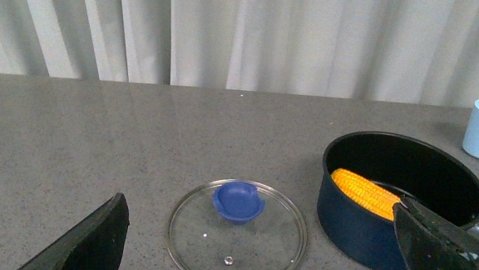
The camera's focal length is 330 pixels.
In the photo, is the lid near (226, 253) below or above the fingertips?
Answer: Below.
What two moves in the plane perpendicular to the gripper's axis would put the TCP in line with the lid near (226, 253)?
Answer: Left 9 mm; down 231 mm.
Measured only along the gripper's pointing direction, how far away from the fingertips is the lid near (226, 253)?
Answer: 181 mm.
